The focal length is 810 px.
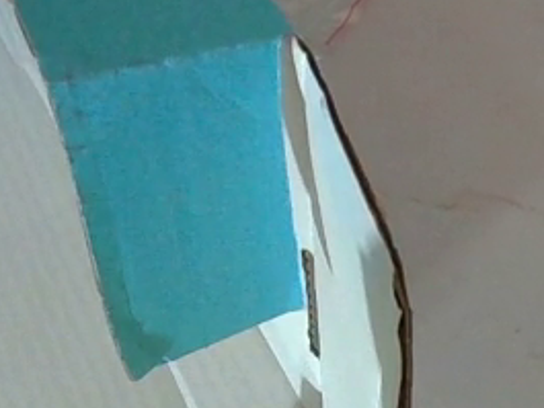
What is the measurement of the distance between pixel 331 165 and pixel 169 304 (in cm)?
2.5

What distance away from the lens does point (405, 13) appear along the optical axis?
0.279m

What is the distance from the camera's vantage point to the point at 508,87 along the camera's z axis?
26.1 centimetres

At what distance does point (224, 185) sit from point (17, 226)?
16.9 centimetres

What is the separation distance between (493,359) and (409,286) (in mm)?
31

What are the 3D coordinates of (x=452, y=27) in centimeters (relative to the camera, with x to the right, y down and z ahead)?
(6.3, -6.2, 27.5)

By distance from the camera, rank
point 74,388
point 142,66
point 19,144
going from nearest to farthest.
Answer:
point 142,66
point 74,388
point 19,144

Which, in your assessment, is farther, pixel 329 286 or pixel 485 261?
pixel 485 261

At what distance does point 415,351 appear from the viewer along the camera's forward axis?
0.717 feet

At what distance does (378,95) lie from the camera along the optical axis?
0.262m

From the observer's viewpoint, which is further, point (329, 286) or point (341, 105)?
point (341, 105)

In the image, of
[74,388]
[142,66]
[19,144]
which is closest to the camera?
[142,66]

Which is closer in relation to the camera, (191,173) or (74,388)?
(191,173)

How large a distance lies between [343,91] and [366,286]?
0.185 meters

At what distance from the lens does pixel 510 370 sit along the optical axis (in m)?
0.214

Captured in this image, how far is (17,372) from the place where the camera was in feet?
0.733

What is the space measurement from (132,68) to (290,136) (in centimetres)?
1.9

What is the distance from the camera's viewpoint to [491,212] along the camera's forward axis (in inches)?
9.38

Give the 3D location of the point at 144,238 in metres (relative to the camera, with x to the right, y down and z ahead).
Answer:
(-0.013, 0.004, 0.090)

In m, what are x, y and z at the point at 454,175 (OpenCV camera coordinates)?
(0.057, -0.009, 0.245)

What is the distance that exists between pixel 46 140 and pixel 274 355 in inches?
3.98

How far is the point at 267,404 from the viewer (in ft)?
0.701

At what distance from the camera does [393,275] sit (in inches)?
3.00
